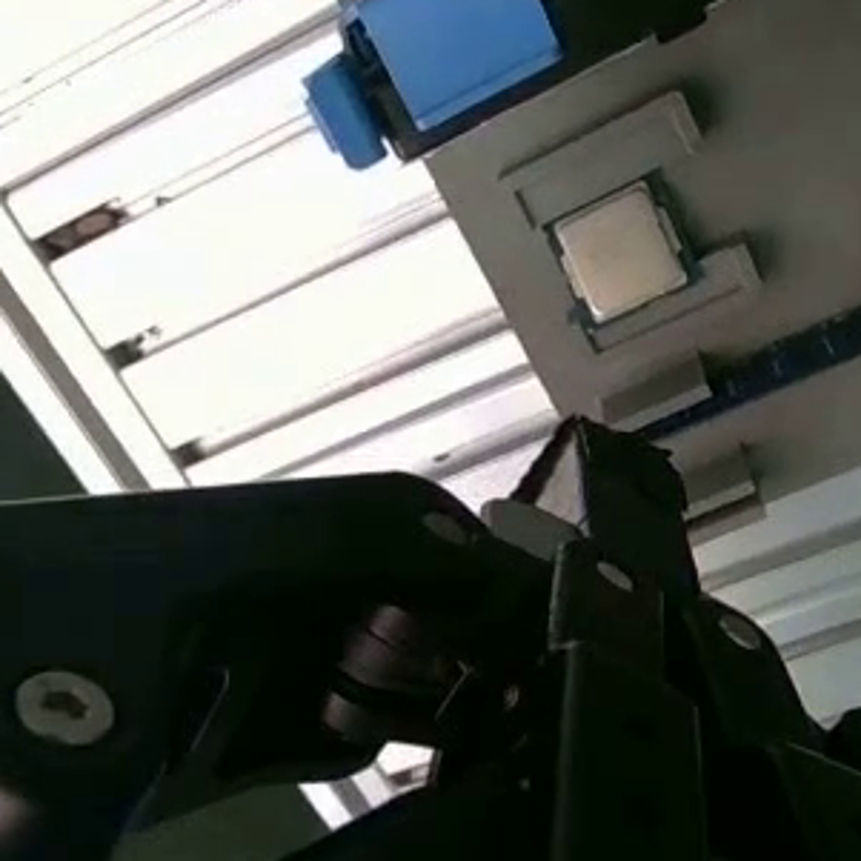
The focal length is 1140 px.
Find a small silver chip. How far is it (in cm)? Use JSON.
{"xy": [619, 247], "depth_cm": 33.5}
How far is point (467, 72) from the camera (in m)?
0.18
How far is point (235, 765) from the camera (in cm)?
10.7
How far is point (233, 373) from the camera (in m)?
0.38
